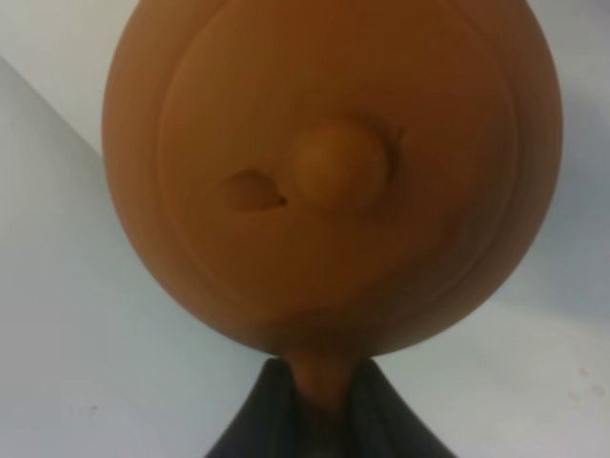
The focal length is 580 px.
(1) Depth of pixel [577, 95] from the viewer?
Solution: 15.3 centimeters
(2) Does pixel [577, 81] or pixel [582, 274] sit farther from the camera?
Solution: Pixel [582, 274]
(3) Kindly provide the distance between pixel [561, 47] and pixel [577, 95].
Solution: 1.4 centimeters
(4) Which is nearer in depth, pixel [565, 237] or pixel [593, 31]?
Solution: Pixel [593, 31]
